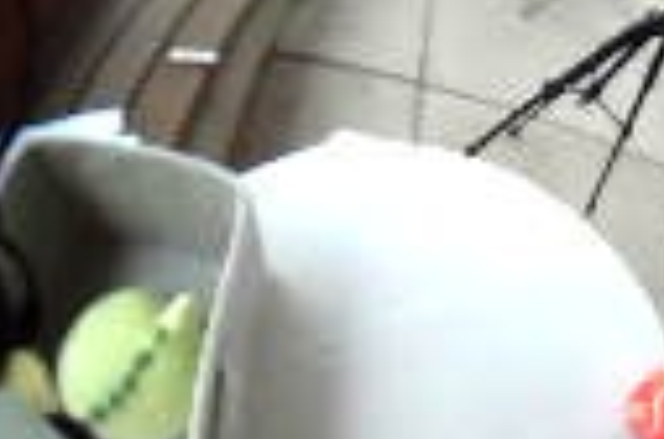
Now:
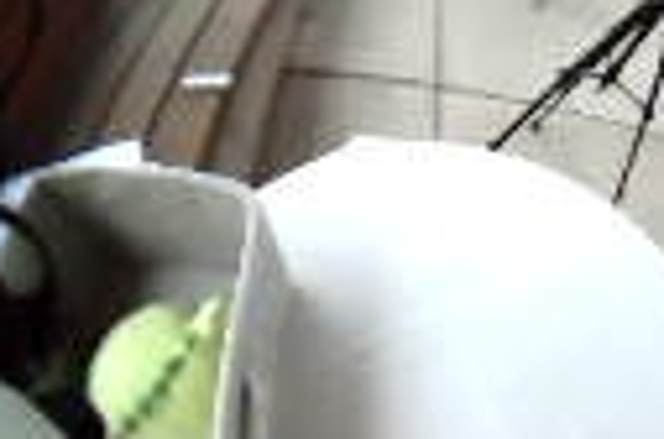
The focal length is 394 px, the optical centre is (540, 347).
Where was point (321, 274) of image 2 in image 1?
[298, 268]
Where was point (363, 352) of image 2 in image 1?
[332, 347]
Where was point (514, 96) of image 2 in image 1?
[496, 102]
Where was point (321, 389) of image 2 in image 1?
[288, 381]
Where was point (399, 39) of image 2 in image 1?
[389, 33]
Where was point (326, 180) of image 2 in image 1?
[306, 171]
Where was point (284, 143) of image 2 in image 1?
[264, 126]
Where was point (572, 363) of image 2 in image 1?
[535, 371]
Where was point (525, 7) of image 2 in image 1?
[516, 14]
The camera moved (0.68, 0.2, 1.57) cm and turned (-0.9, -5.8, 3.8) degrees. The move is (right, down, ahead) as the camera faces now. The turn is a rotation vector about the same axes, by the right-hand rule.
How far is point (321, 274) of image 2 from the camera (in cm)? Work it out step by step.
Same point in image 1: (298, 268)
Lens distortion: too large to triangulate
Estimated depth: about 40.7 cm
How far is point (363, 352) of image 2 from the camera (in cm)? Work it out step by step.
Same point in image 1: (332, 347)
Lens distortion: too large to triangulate
Estimated depth: about 41.1 cm
